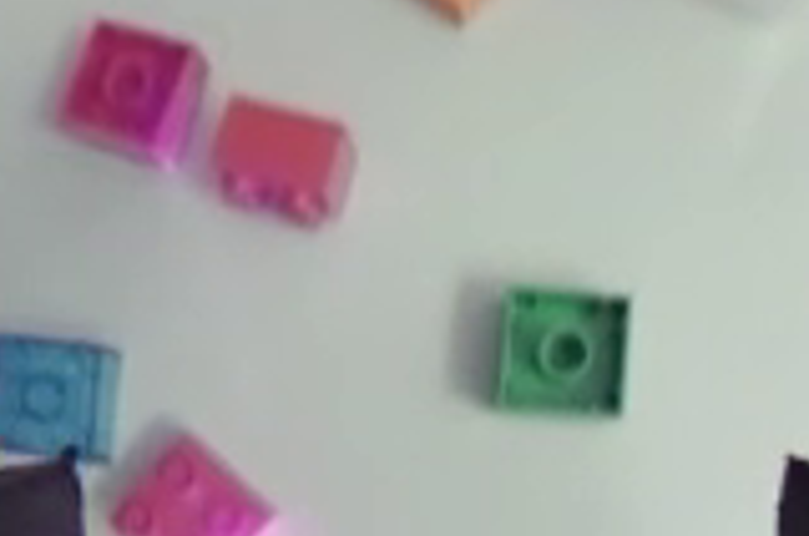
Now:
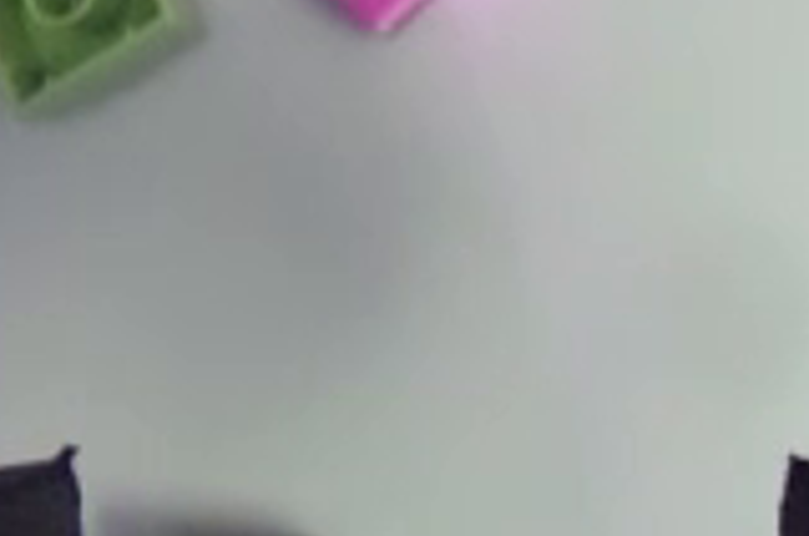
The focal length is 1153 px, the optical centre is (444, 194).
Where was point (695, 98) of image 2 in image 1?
out of view
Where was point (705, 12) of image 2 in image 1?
out of view
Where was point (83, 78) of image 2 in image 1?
out of view
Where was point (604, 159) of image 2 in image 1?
out of view
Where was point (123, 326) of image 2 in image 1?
out of view
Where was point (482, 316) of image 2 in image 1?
out of view
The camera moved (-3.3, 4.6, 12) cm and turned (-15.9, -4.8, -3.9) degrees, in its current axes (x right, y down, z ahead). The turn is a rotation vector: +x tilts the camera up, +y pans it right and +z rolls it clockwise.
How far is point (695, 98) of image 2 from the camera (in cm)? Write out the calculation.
In image 1: out of view, so can't triangulate
Depth ≈ 18.9 cm
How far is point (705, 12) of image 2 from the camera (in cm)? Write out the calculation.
In image 1: out of view, so can't triangulate
Depth ≈ 18.9 cm
